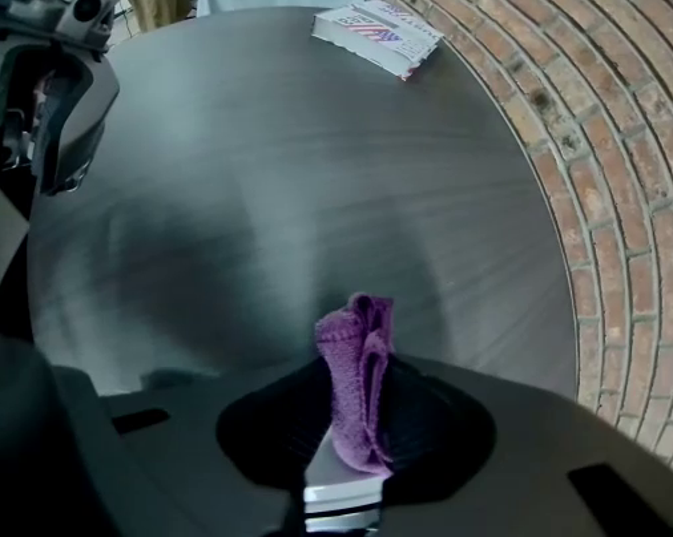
Q: Checking: how far is pixel (435,314) from pixel (478,109)? [centimetres]
A: Approx. 37.8 cm.
Q: Checking: how far is pixel (398,134) from pixel (379,223)? [centimetres]
A: Approx. 12.1 cm.
Q: Checking: how far is pixel (492,230) from pixel (176,262)? [centimetres]
A: Approx. 34.2 cm.
